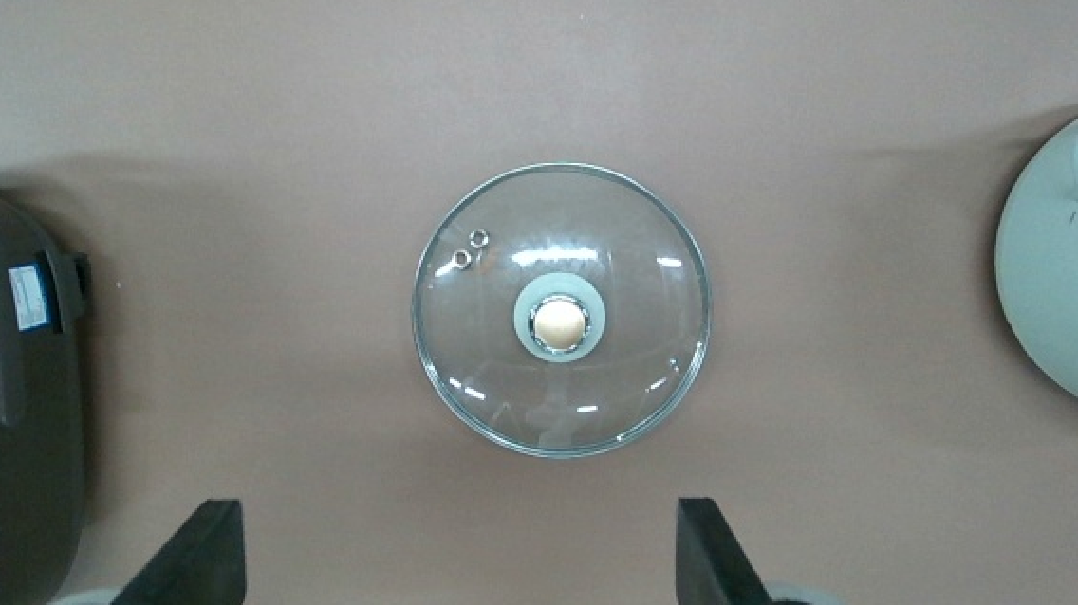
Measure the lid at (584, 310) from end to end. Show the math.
Actual size: about 24.0 cm
Opposite edges: (412, 310), (708, 310)
Size in the image = 708 - 412 = 296 px
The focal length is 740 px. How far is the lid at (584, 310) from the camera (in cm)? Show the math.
Distance from the camera = focal length * actual size / size in the image = 740 * 24.0 / 296 = 60.0 cm
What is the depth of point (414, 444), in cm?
61.1
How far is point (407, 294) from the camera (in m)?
0.60
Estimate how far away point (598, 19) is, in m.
0.58
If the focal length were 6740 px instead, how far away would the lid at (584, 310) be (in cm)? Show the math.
Distance from the camera = focal length * actual size / size in the image = 6740 * 24.0 / 296 = 546.5 cm
